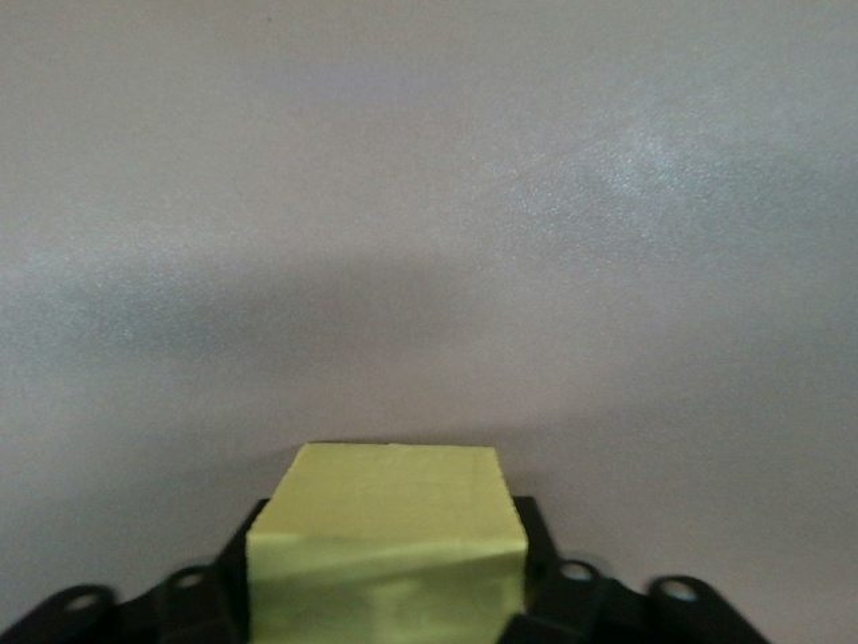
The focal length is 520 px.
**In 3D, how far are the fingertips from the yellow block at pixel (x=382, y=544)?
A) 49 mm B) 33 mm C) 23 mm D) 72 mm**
A)

